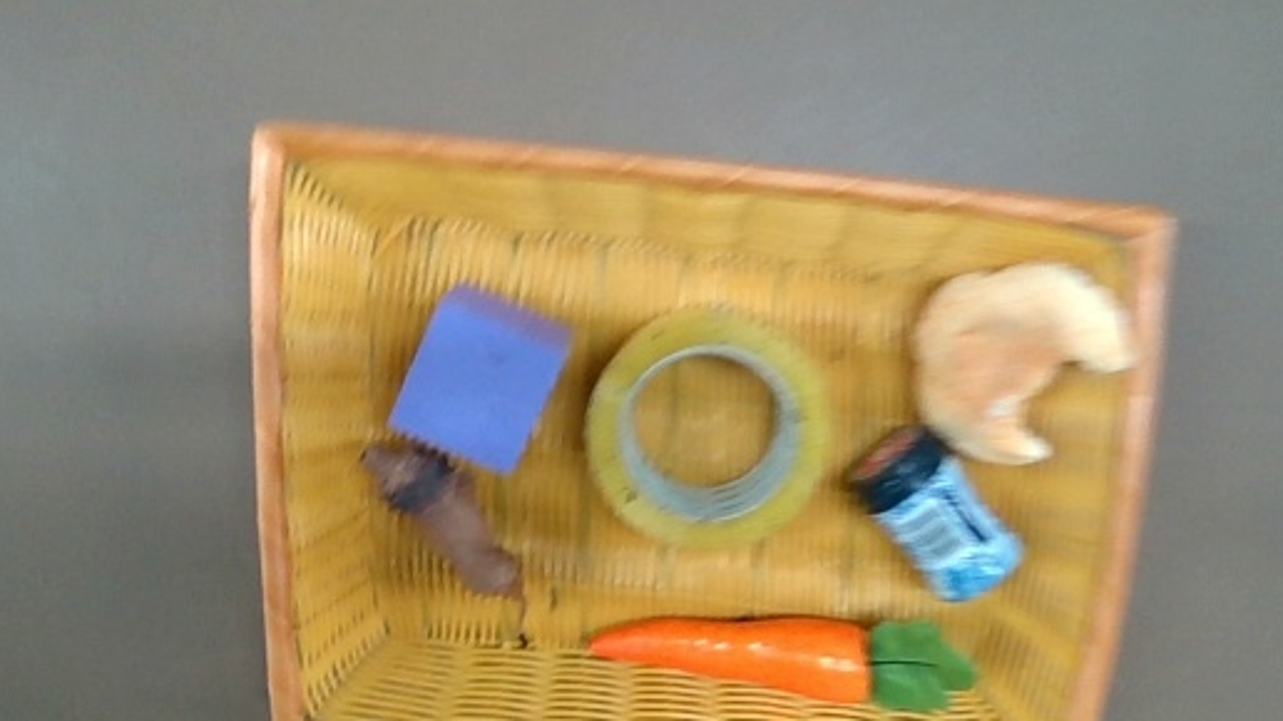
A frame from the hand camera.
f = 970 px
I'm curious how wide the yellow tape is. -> 112 millimeters
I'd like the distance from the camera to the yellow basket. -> I'd estimate 488 millimeters.
